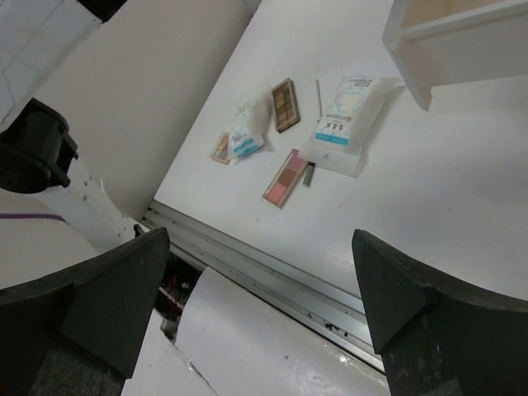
**Lateral offset, tool tip to the large packet located at (345, 115) (centimetres)? Reply in plain English.**
About 11.6 cm right.

**How big is the sideways gap from the hand to the pink palette located at (285, 177), and which way (centimetres)? Reply in plain English.**
2.8 cm right, roughly.

**Give me the depth of the pink palette located at (285, 177). (Unit: centimetres) Reply in plain English.**
Roughly 57.0 cm.

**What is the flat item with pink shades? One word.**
Palette

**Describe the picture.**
Dark gripper fingers frame a view of makeup palettes, blue-and-white packets and a few small items, with part of a white box-like object at the upper right.

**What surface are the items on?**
They are on a plain white tabletop.

